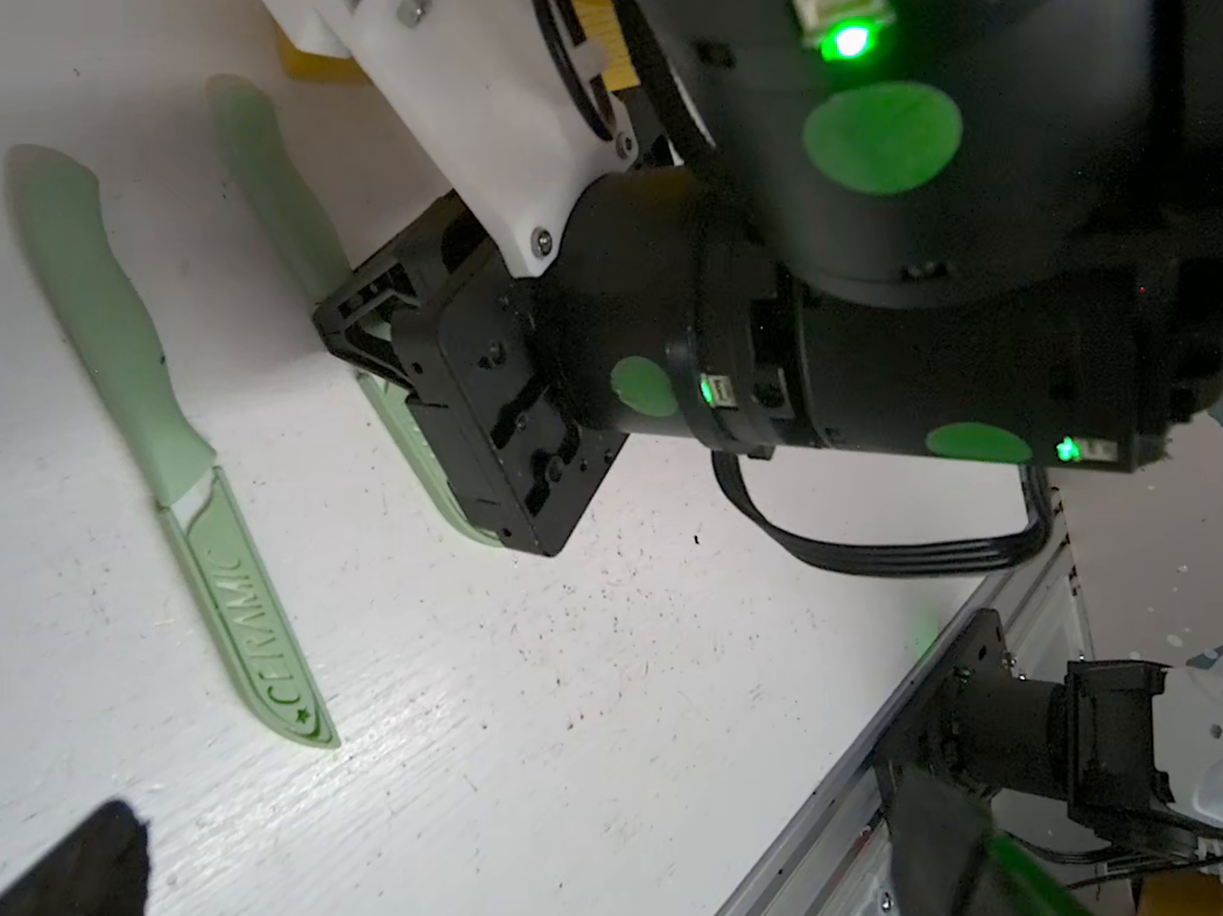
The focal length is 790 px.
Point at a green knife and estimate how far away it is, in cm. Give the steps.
Pixel: (51, 187)
Edges: (31, 146), (288, 738)
Apparent span = sqrt((288 - 31)**2 + (738 - 146)**2) = 645 px
True span ~ 16.6 cm
Distance = focal length * true span / apparent span = 790 * 16.6 / 645 = 20.3 cm
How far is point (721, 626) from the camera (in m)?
0.373
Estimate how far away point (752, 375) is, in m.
0.149
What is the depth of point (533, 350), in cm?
17.8
